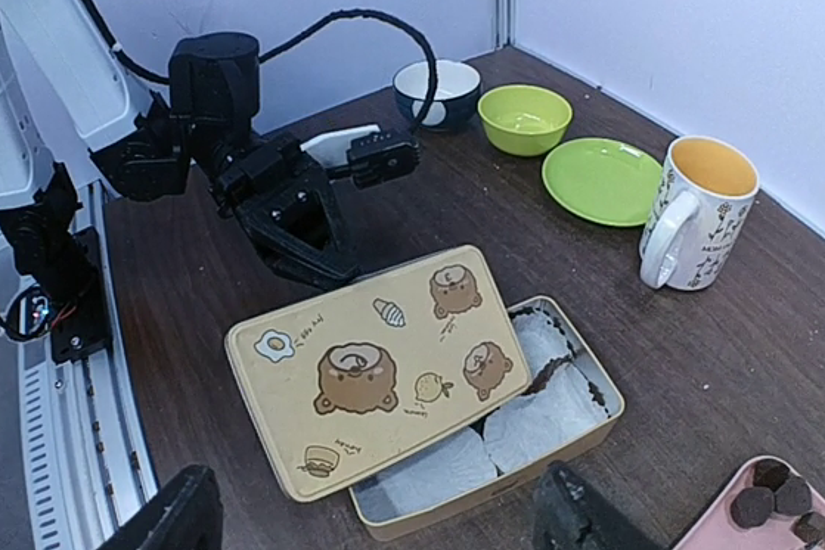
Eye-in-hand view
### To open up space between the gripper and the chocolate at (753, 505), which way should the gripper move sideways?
left

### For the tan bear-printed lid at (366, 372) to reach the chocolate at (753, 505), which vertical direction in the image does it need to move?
down

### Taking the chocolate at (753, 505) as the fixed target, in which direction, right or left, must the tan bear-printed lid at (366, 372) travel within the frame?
right

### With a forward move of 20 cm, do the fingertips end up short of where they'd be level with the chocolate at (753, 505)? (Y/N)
N

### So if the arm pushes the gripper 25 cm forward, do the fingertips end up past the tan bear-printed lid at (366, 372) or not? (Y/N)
Y

